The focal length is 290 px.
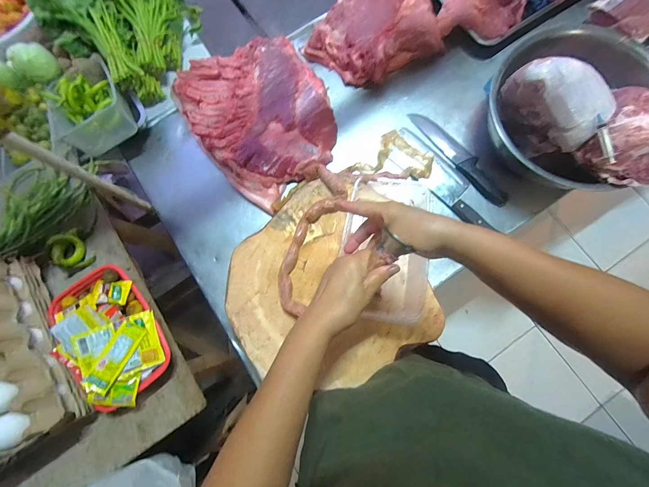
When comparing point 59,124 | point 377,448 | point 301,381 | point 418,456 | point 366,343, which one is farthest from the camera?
point 59,124

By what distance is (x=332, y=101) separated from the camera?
75.8 cm

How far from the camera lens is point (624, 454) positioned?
6.23 inches

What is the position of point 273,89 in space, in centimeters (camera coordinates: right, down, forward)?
(-12.5, -37.7, 70.1)

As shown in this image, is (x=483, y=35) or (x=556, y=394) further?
(x=556, y=394)

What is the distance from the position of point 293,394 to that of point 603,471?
0.23m

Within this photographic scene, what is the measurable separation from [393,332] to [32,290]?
0.63 m

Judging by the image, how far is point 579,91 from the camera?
1.713 ft

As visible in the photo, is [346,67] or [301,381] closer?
[301,381]

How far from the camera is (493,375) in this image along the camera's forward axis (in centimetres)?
38.2

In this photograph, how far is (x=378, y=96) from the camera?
748 millimetres

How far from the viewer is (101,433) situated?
18.74 inches

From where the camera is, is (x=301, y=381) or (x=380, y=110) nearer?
(x=301, y=381)

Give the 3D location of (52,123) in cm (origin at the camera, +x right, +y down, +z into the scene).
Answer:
(-61.4, -27.2, 64.7)

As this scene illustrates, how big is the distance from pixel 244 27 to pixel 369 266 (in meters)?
1.99

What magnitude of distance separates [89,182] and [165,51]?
0.43m

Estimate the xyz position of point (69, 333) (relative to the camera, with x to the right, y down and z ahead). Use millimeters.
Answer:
(-392, 138, 440)

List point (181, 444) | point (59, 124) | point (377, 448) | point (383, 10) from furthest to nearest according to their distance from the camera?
point (181, 444) → point (383, 10) → point (59, 124) → point (377, 448)

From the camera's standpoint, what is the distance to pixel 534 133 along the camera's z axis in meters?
0.61

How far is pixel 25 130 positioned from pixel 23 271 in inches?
15.74

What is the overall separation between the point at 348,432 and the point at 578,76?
0.70m

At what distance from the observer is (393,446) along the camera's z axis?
9.43 inches

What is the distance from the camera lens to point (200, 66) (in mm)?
711
